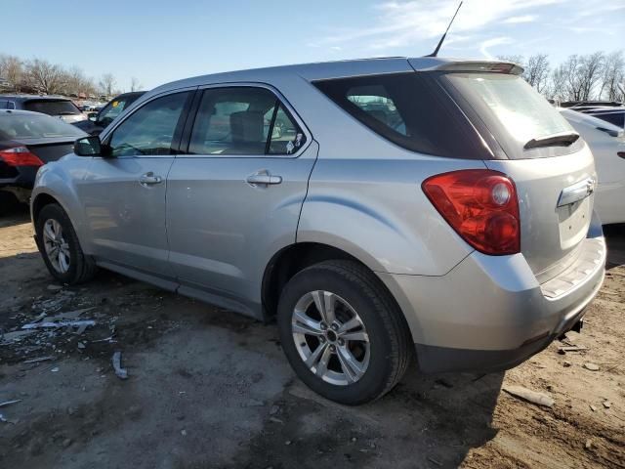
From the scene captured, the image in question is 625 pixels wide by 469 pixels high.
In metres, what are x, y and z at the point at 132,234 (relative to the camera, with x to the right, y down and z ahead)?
(-1.33, 0.00, 3.72)

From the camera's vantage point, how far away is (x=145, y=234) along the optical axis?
3.61 metres

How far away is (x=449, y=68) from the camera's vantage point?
2.41m

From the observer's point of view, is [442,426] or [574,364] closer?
[442,426]

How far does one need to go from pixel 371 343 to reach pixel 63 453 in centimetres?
154

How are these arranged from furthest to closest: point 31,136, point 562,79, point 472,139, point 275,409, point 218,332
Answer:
1. point 562,79
2. point 31,136
3. point 218,332
4. point 275,409
5. point 472,139

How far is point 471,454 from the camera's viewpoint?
231 cm

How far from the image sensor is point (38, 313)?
4.01 metres

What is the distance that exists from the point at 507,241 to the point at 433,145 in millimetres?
530

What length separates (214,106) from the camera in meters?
3.26

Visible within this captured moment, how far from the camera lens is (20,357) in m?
3.30

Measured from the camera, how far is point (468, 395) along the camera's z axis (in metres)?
2.78

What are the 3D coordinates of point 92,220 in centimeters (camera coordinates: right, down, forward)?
(-179, -12, 408)

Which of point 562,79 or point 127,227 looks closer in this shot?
point 127,227

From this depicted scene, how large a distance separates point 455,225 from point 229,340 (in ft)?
6.45

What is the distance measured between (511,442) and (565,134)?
1583mm

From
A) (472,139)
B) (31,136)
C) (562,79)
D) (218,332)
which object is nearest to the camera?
(472,139)

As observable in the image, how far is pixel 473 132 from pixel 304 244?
1050 mm

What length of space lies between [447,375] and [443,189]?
135cm

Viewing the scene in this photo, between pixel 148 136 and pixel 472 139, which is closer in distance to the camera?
pixel 472 139

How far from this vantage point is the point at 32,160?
22.3ft

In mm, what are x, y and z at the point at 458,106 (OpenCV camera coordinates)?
(657, -578, 2258)

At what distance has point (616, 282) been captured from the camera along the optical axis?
173 inches
